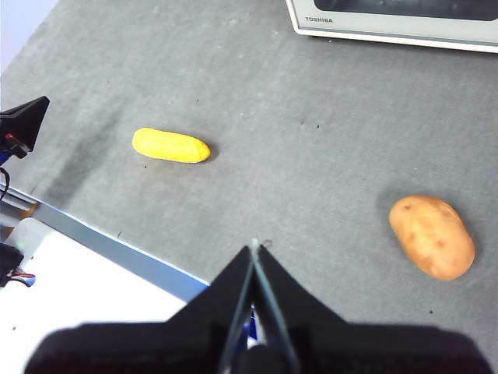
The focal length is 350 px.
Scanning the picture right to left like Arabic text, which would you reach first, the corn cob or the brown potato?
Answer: The brown potato.
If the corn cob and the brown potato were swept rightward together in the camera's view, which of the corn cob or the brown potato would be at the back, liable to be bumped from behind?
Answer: The corn cob.
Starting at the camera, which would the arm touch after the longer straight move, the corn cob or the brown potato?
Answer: The corn cob.
